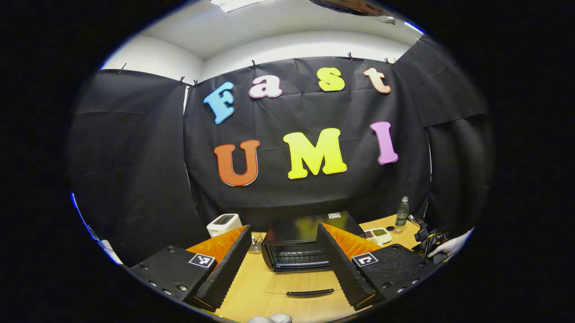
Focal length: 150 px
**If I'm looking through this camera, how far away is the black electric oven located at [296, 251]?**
About 50.1 cm.

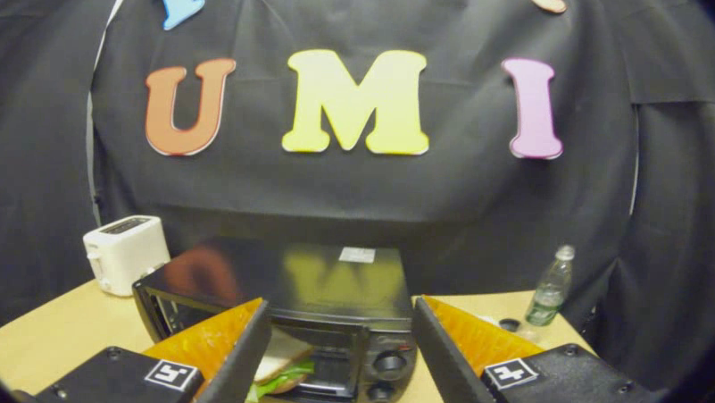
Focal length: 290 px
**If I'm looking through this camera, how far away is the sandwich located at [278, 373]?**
About 28.2 cm.

